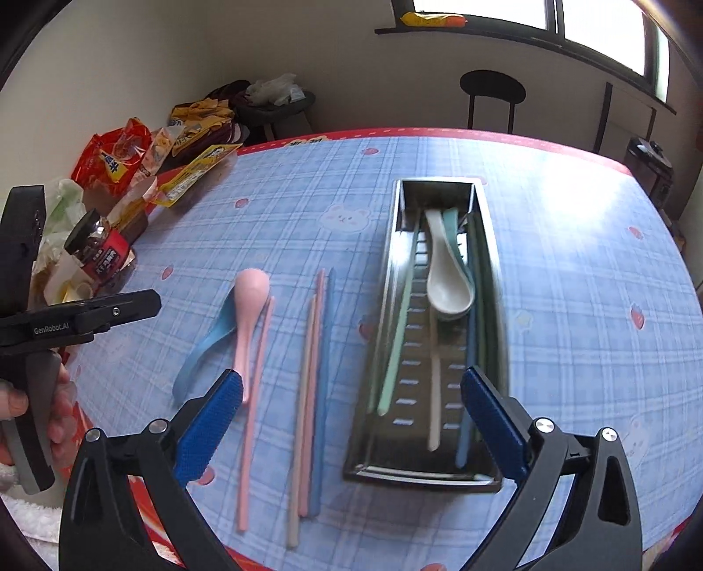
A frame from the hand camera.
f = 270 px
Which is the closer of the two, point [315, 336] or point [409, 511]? Point [409, 511].
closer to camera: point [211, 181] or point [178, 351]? Point [178, 351].
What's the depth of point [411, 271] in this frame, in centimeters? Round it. 25 cm.
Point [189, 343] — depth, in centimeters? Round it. 26 cm.
